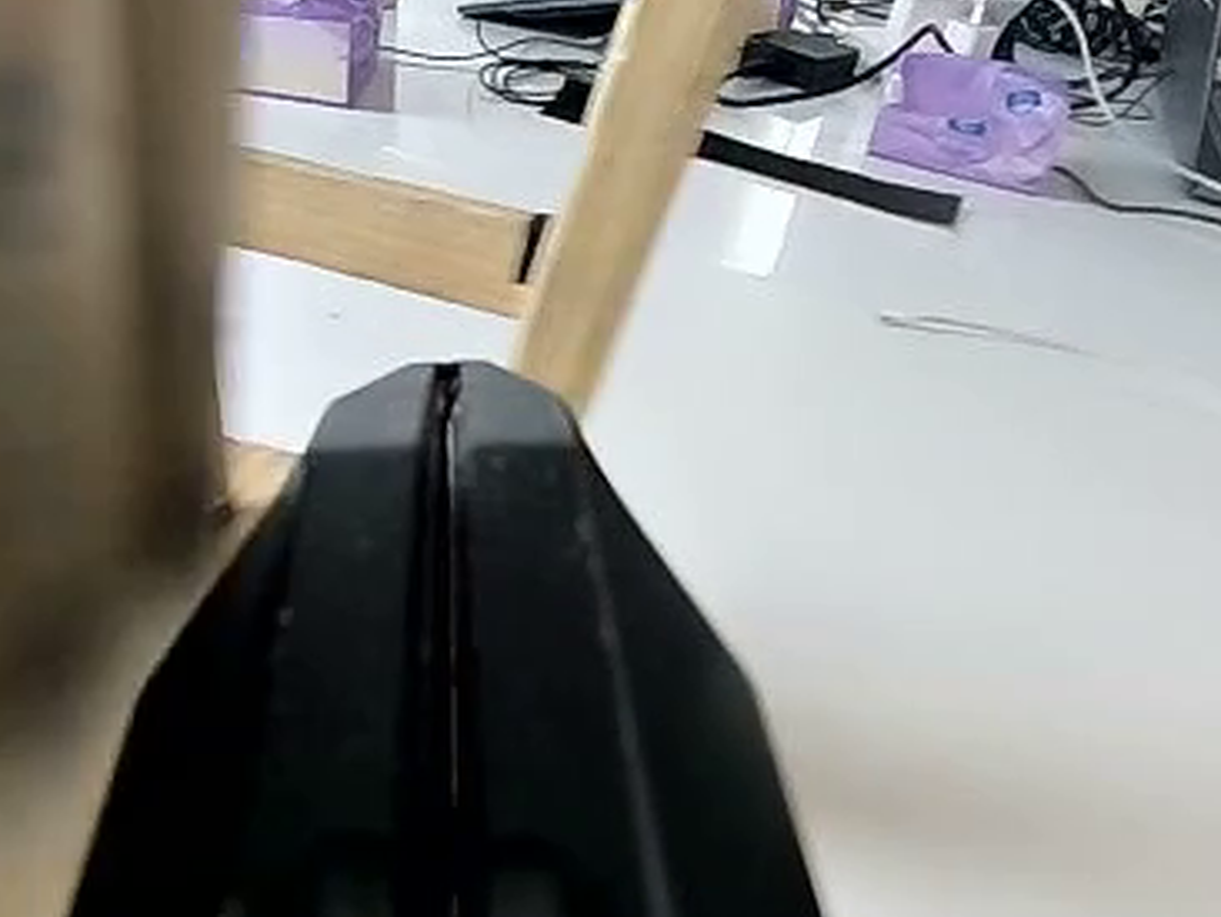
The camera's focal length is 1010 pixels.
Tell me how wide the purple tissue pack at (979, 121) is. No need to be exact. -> 3 inches
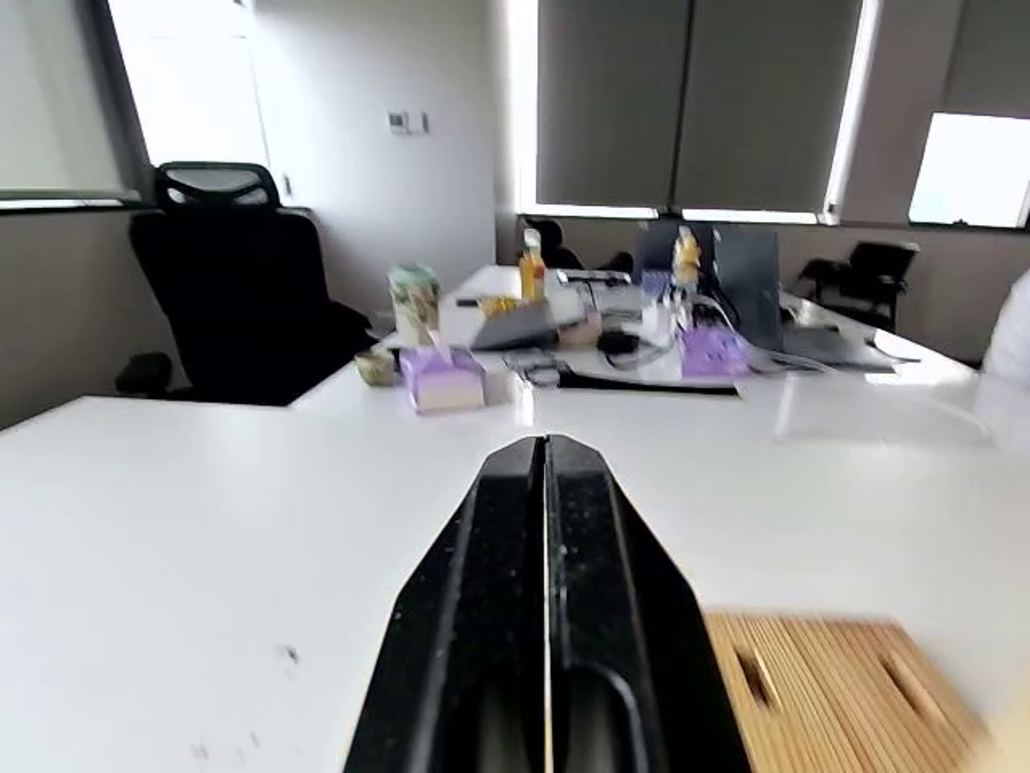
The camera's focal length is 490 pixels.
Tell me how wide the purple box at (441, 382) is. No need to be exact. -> 4 inches
